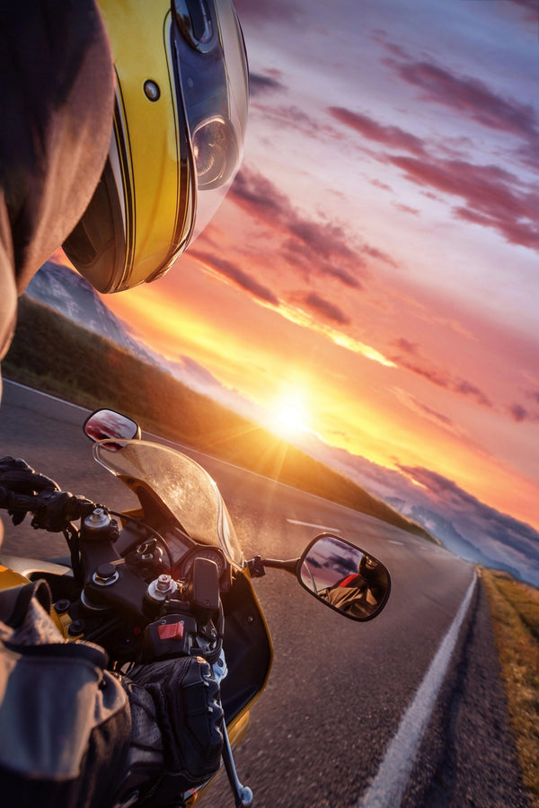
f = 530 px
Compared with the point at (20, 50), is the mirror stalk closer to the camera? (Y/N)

N

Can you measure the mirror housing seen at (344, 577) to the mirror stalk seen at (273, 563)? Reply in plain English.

Roughly 12.3 centimetres in a straight line.

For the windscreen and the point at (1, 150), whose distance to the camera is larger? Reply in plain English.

Farther: the windscreen

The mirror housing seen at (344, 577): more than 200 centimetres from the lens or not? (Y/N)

N

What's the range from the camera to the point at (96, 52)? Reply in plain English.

The camera is 41.2 centimetres from the point at (96, 52).

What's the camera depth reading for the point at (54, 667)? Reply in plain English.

Approximately 38.2 centimetres.

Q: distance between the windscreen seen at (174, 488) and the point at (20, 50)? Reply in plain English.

I'd say 63.4 centimetres.

